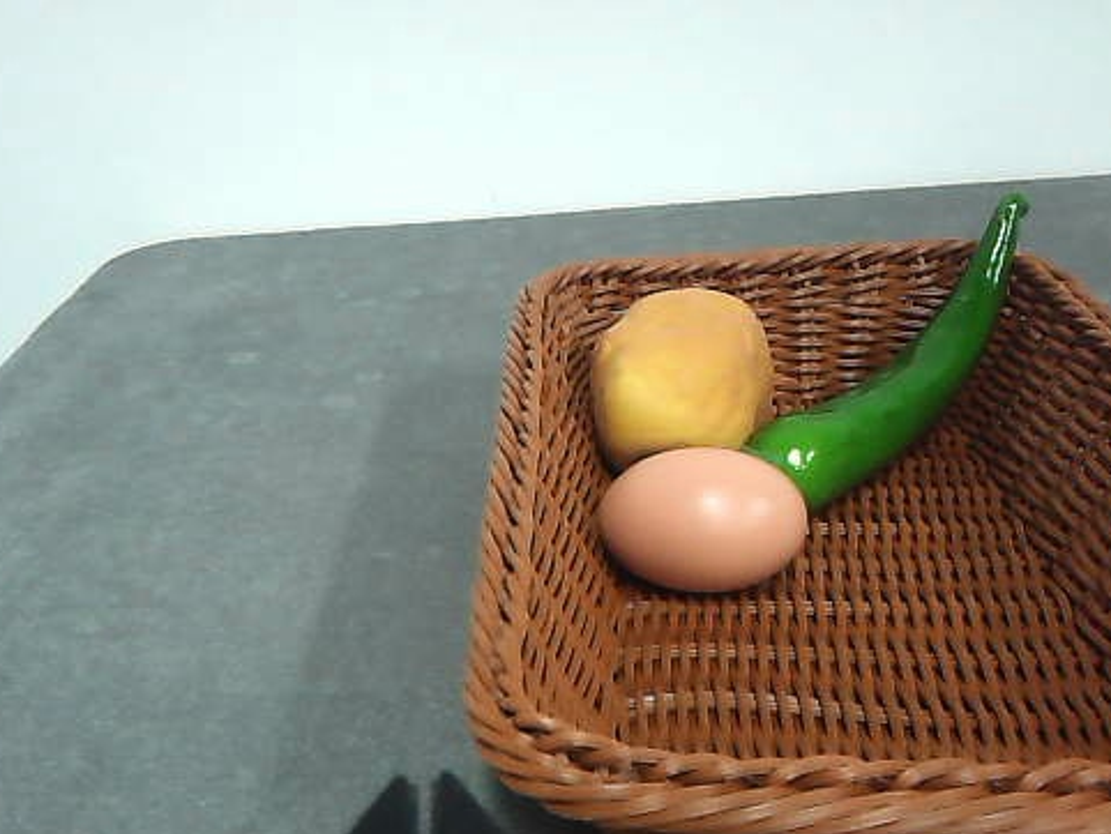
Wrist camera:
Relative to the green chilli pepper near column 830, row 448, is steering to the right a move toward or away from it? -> Toward.
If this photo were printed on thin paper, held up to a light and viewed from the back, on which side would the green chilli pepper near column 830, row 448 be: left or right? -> Left.
